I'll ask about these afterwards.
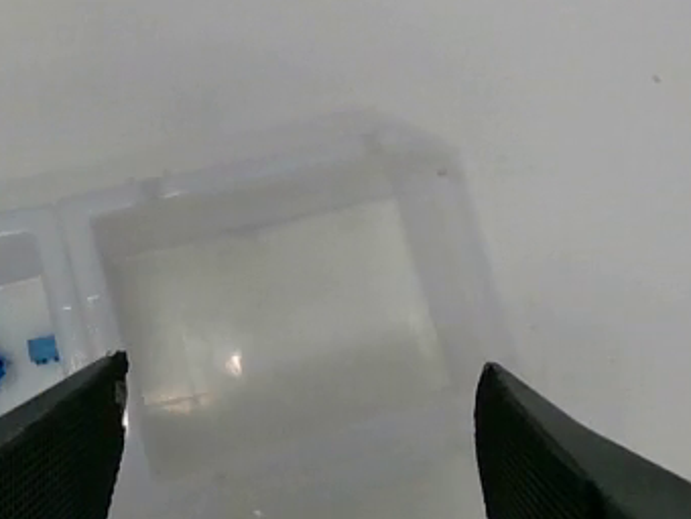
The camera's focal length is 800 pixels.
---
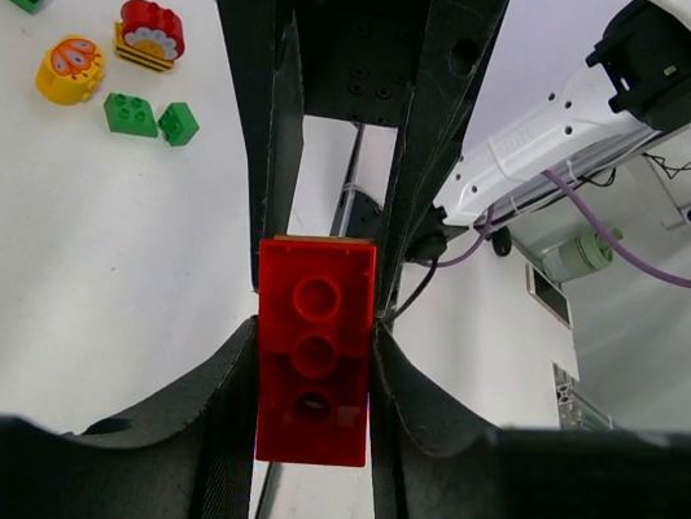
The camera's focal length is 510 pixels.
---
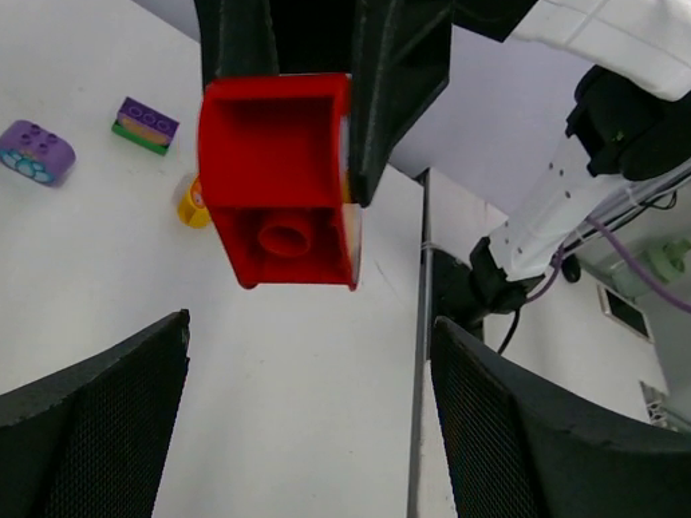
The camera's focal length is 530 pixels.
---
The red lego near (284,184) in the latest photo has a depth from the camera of 11.4 cm.
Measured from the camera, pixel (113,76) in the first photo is 38.5 cm away.
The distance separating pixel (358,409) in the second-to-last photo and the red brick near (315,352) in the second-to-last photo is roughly 2.0 cm.
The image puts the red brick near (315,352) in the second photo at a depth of 13.6 cm.
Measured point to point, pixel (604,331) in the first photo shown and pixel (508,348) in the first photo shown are 5.5 cm apart.
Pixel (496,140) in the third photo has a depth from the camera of 87.1 cm.
